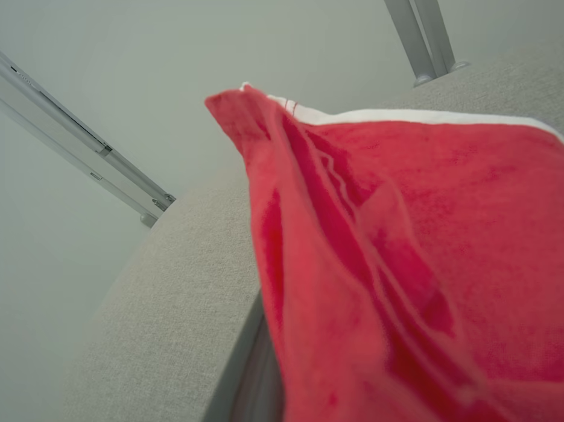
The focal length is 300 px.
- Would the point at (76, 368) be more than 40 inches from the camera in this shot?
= No
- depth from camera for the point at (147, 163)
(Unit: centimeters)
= 111.6
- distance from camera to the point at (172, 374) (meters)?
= 0.262
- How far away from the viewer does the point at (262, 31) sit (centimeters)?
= 62.6
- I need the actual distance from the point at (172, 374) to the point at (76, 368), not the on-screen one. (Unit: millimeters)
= 237
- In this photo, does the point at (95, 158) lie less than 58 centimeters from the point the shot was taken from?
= No
